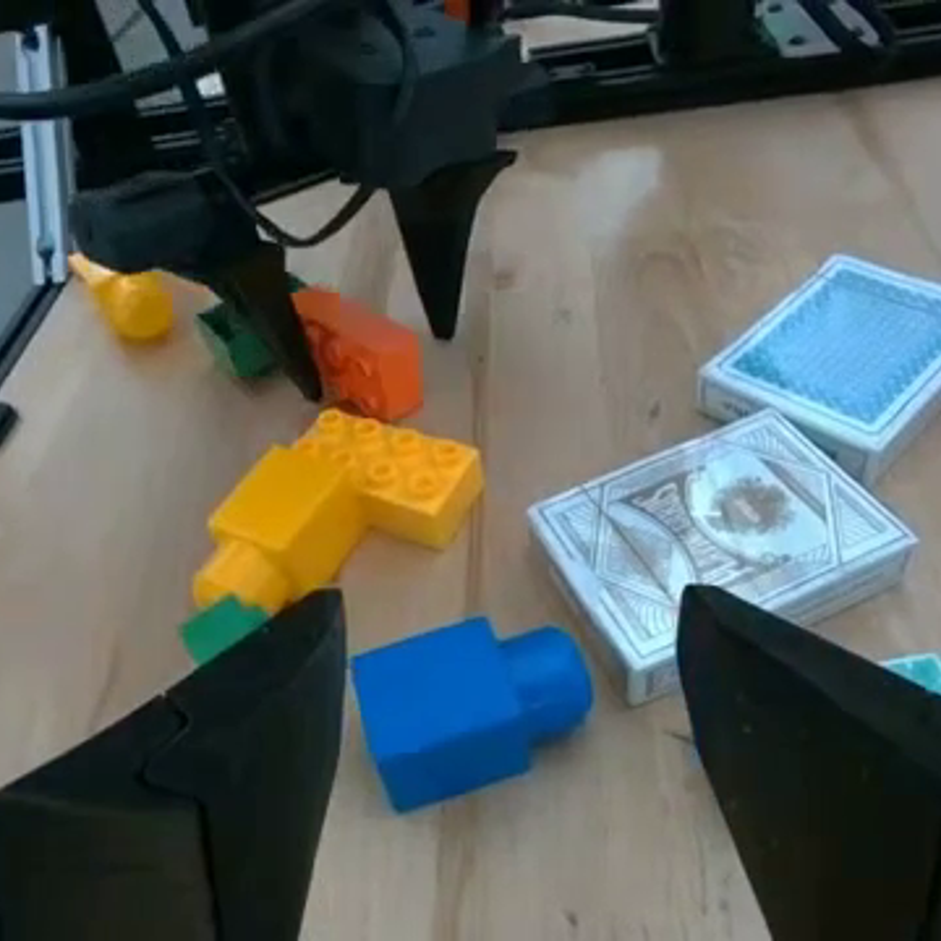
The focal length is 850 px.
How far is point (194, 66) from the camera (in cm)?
24.0
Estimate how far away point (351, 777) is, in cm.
23.1
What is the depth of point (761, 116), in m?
0.454
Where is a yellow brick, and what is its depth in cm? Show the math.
Location: (414, 471)
Edge pixels: (299, 451), (472, 503)
Apparent span = √((472 - 299)² + (503 - 451)²) = 181 px
Physical span ≈ 6.2 cm
Depth = focal length · physical span / apparent span = 850 · 6.2 / 181 = 29.1 cm
